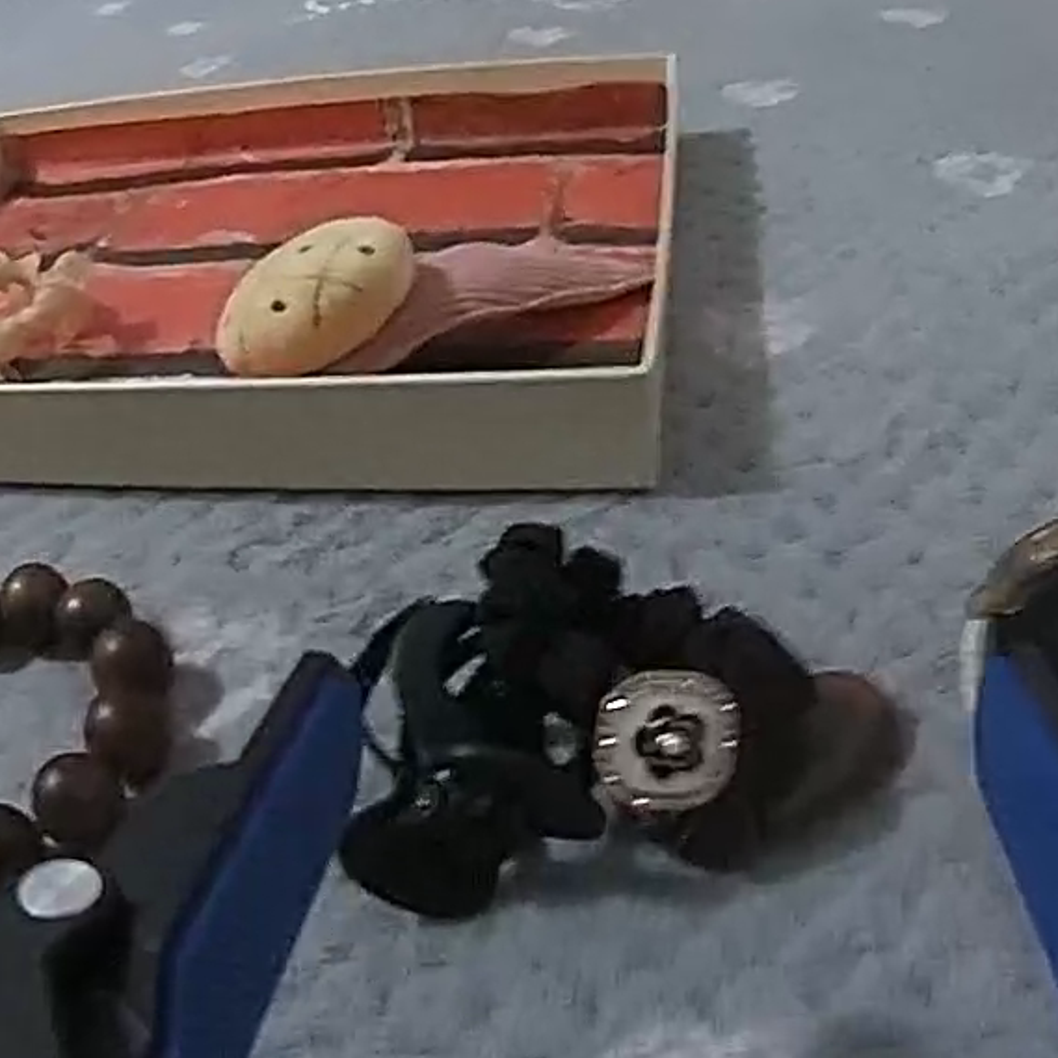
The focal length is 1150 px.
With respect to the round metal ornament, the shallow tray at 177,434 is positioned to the left in the frame.
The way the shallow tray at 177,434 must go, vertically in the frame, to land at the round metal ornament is down.
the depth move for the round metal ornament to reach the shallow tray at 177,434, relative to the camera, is farther
